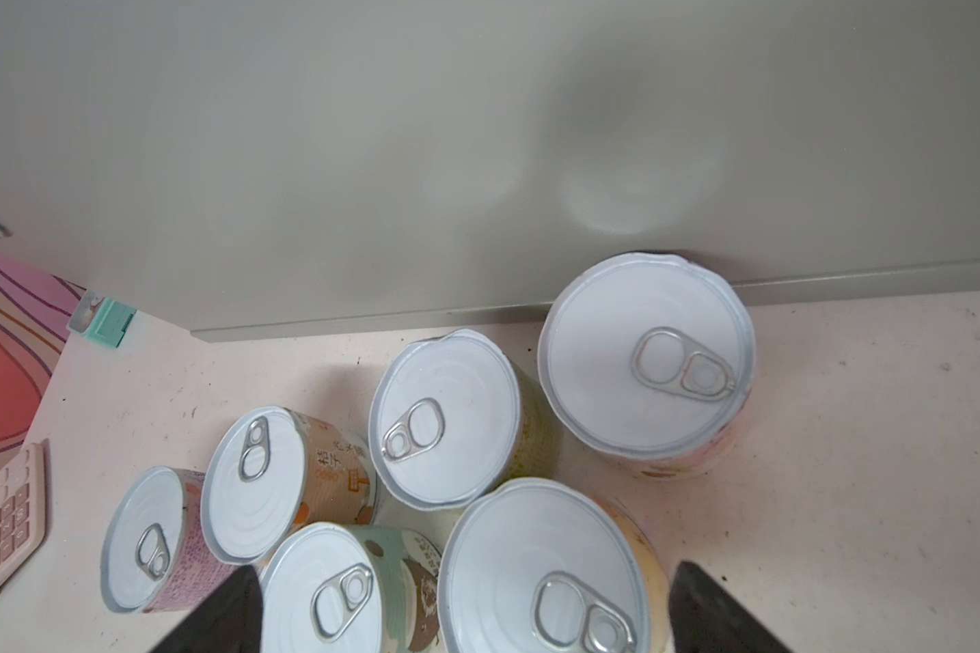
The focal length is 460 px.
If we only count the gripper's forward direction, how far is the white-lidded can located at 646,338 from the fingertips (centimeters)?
About 8.7 centimeters
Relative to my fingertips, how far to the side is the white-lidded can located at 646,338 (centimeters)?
7.1 centimeters to the right
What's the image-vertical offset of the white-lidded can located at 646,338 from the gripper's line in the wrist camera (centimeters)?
0.8 centimeters up
